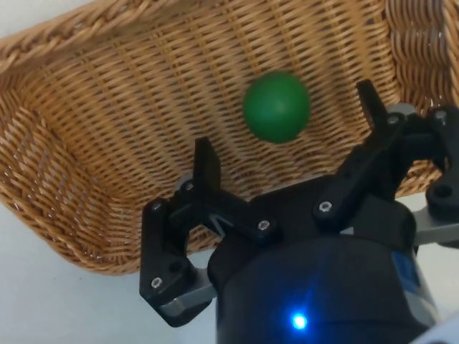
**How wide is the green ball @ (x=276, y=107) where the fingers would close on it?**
Approximately 4.1 cm.

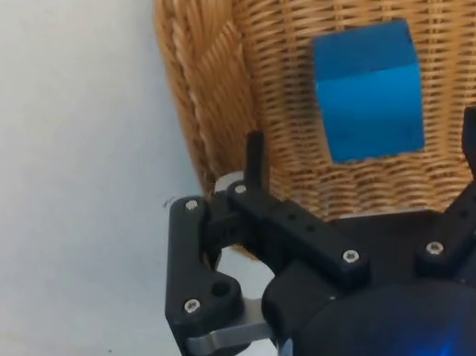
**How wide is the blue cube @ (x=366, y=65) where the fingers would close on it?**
Approximately 4.8 cm.

